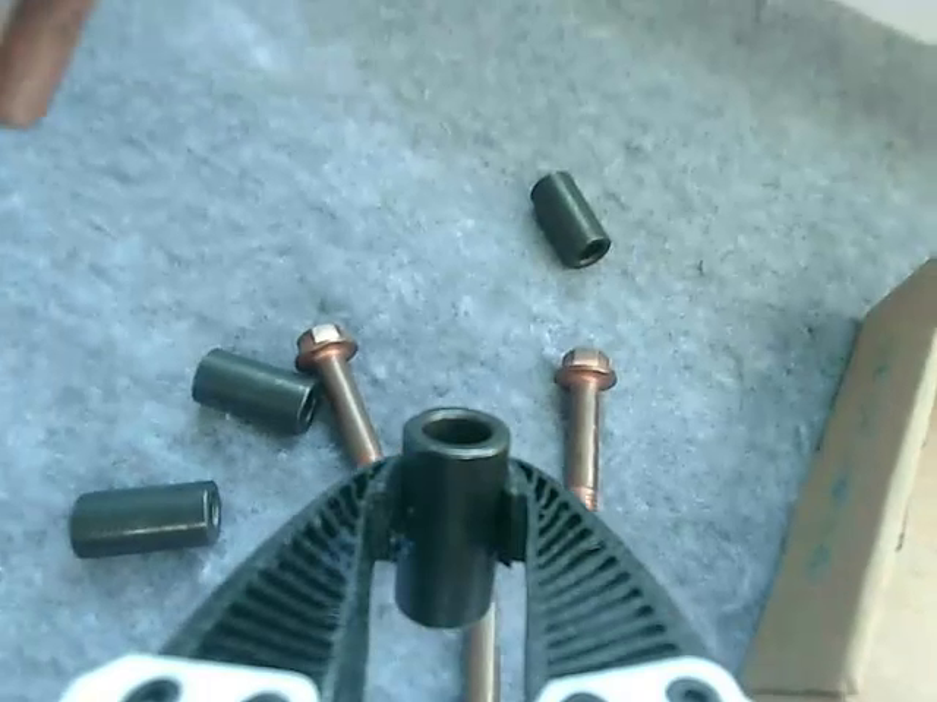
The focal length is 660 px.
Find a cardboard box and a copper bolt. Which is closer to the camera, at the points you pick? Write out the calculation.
Cardboard box: at (846, 629), depth ≈ 15.0 cm
Copper bolt: at (327, 350), depth ≈ 20.7 cm
Comparison: 15.0 < 20.7
Answer: cardboard box
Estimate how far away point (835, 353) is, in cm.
24.7
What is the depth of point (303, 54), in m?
0.286
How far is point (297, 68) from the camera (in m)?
0.281
